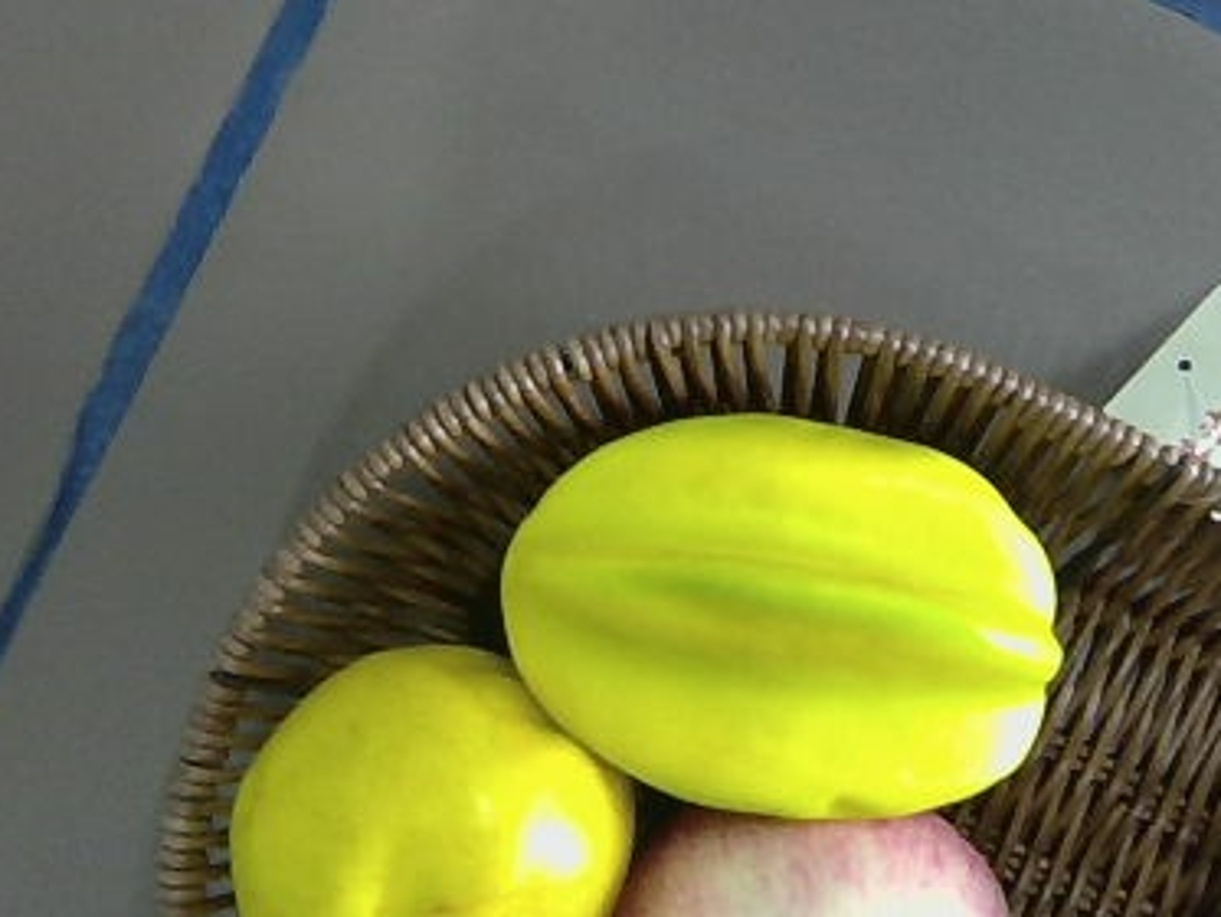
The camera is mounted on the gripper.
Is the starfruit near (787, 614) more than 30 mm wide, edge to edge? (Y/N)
Y.
